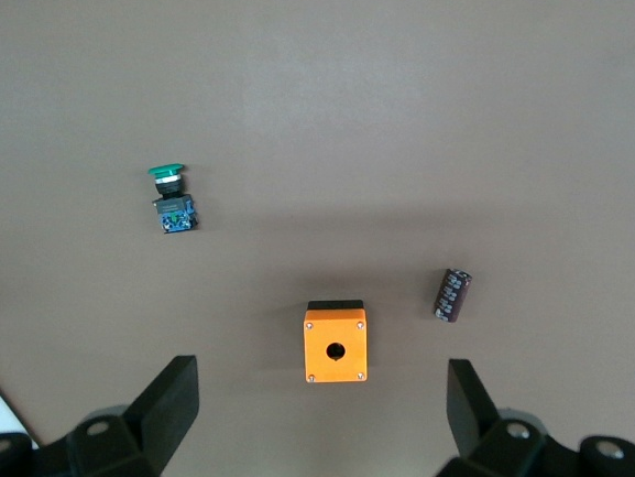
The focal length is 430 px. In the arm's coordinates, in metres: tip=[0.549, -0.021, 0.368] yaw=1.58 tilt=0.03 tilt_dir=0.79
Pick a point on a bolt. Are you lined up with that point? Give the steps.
Bolt: pixel (608, 448)
Going straight down, the gripper lands at: (337, 221)
Error right in the picture ≈ 0.066 m
Error up in the picture ≈ 0.014 m (measured in the arm's xy plane; from this camera angle, the point appears below the landing spot)
Picture right, in the arm's axes = (cos(yaw), sin(yaw)) = (cos(1.58), sin(1.58)) = (-0.009, 1.000)
Picture up, in the arm's axes = (-sin(yaw), cos(yaw)) = (-1.000, -0.009)
Move = error right · picture right + error up · picture up = 0.066 · (-0.009, 1.000) + 0.014 · (-1.000, -0.009) = (-0.015, 0.066) m
Target = tip + move = (0.549, -0.021) + (-0.015, 0.066) = (0.534, 0.045) m
Distance to move = √((-0.015)² + 0.066²) = 0.068 m
Lined up (within 0.02 m)? 0.068 ≥ 0.02, so no
